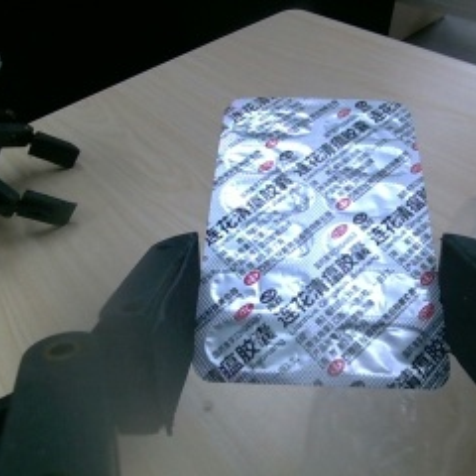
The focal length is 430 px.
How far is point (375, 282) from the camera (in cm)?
8.8
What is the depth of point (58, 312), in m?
0.304
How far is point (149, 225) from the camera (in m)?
0.357
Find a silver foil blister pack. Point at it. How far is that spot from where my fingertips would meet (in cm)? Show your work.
Where the fingertips would meet: pixel (314, 270), depth ≈ 11.2 cm
Silver foil blister pack: pixel (320, 312), depth ≈ 8.5 cm
Ahead = object depth - fingertip depth = 8.5 - 11.2 = -2.7 cm
Right of the fingertips ≈ -0.1 cm
Down from the fingertips ≈ 0.6 cm
Distance = sqrt(ahead^2 + right^2 + down^2) = sqrt((-2.7)^2 + (-0.1)^2 + 0.6^2) = 2.8 cm
